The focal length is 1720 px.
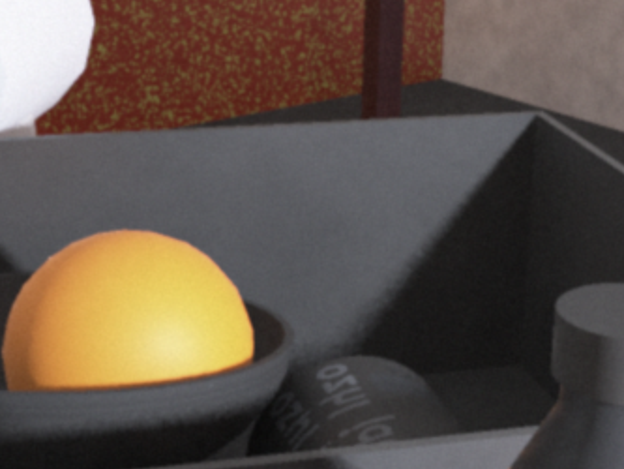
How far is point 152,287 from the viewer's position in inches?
21.45

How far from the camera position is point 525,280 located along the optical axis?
762 millimetres

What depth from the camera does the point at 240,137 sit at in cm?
70.5

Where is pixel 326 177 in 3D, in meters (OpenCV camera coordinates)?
(0.006, -0.024, 0.721)

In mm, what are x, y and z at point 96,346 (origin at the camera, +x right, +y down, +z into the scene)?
(-67, 35, 538)

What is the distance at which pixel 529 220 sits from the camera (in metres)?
0.752

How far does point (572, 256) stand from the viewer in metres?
0.710

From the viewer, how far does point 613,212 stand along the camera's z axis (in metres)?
0.668

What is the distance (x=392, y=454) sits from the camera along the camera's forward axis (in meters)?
0.427

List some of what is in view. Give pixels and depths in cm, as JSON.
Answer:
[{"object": "bowl", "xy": [6, 423], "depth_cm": 51.3}]

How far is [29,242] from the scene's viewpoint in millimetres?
696
